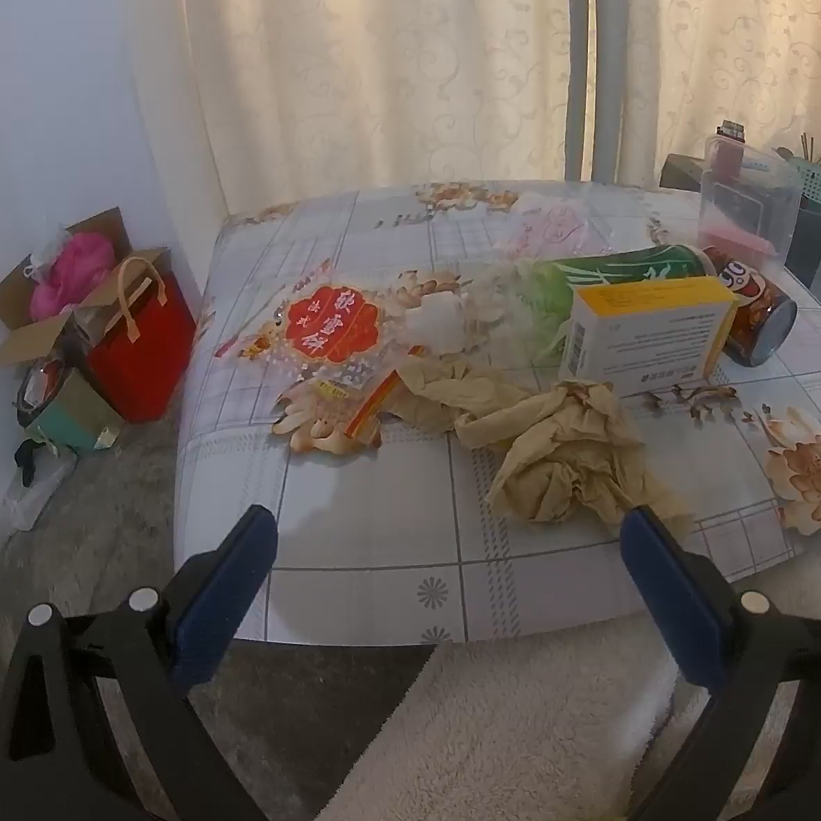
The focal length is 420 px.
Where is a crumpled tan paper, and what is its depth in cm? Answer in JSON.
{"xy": [554, 456], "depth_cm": 20.5}
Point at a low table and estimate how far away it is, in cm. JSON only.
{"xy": [374, 552], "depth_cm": 19.7}
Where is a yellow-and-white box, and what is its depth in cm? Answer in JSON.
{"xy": [645, 337], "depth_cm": 22.6}
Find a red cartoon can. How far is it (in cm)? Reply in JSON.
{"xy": [753, 318], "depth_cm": 24.3}
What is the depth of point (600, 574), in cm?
18.0
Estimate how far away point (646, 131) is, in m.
0.877
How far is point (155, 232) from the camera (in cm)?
93.3
